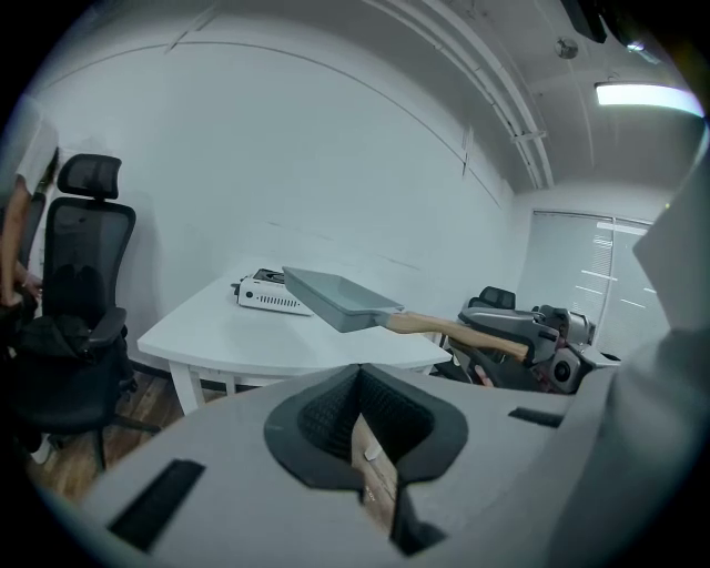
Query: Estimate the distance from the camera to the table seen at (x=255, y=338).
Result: The table seen at (x=255, y=338) sits about 37.8 cm away.
